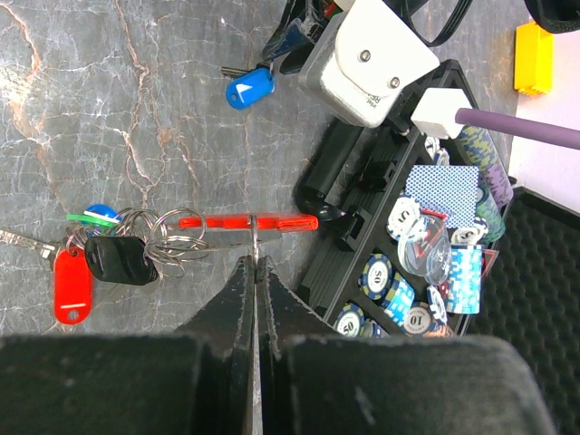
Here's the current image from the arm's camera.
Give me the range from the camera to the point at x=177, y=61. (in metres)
Approx. 0.278 m.

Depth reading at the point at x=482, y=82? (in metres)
Approx. 0.583 m.

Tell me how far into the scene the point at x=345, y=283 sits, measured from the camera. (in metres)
Approx. 0.317 m.

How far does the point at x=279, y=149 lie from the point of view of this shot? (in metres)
Approx. 0.343 m.

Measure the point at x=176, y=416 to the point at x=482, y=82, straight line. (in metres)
Approx. 0.657 m.

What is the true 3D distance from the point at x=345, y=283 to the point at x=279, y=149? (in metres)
Approx. 0.127 m.

